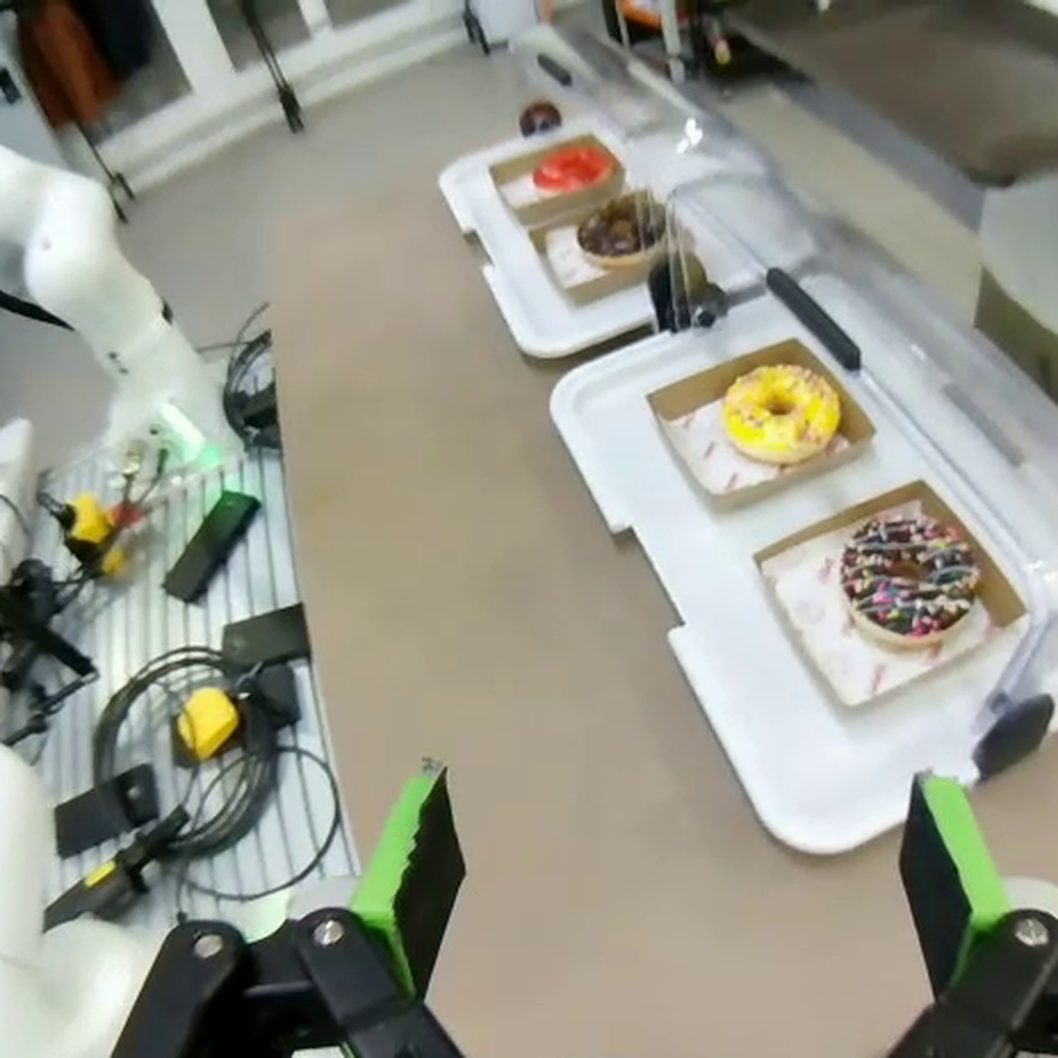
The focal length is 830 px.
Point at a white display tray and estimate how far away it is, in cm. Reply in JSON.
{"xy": [826, 769], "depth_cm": 49.3}
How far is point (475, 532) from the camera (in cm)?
65.7
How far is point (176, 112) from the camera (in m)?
3.222
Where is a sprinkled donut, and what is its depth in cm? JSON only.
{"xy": [910, 571], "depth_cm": 52.3}
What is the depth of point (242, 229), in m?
2.798
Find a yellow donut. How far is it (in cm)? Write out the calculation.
Location: (780, 409)
Endpoints: (723, 414), (840, 414)
Size in pixels = 840 - 723 = 117 px
Real size ~ 9.1 cm
Distance from the camera = focal length * real size / size in pixels = 830 * 9.1 / 117 = 64.6 cm
